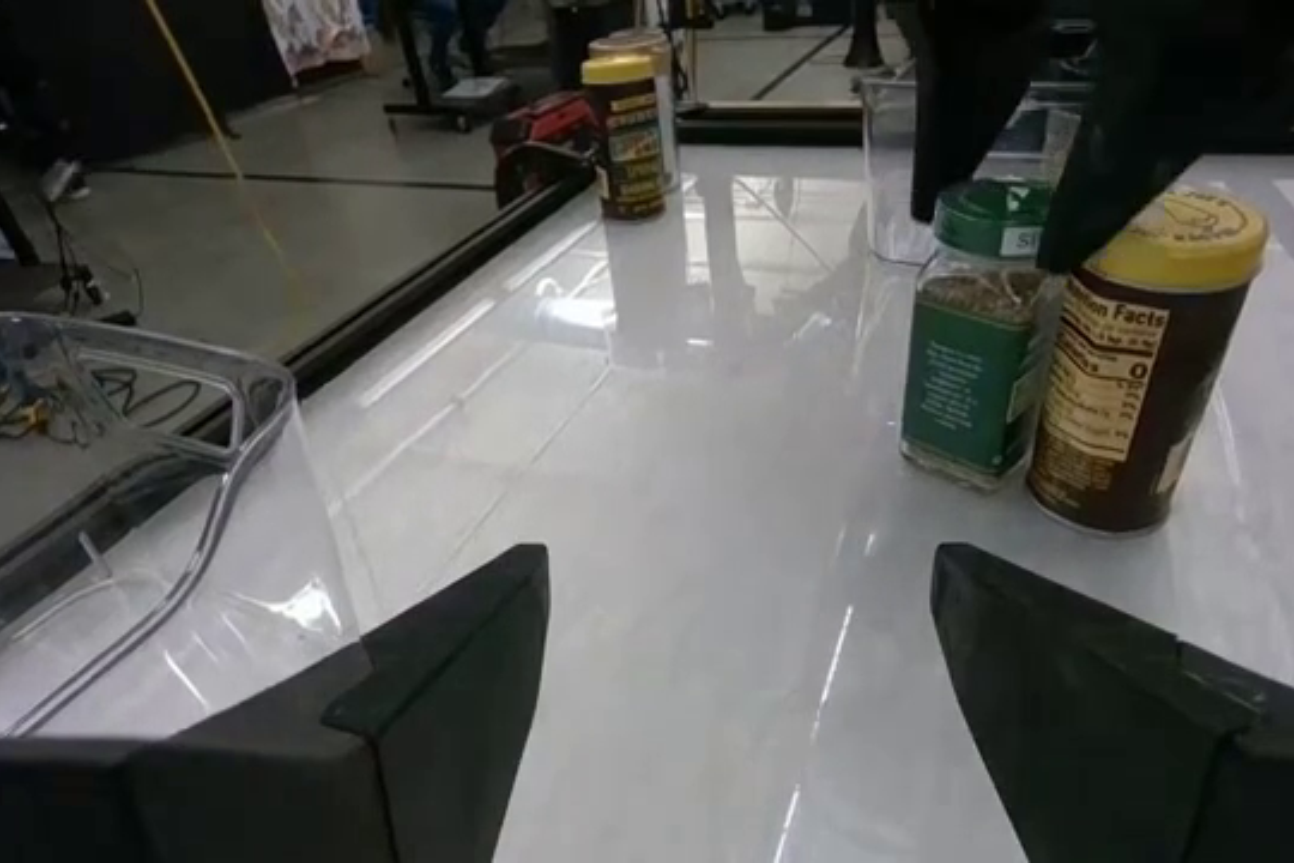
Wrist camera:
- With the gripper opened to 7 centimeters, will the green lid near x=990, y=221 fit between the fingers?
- Yes.
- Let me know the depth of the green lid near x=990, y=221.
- The image puts the green lid near x=990, y=221 at a depth of 24.4 centimeters.
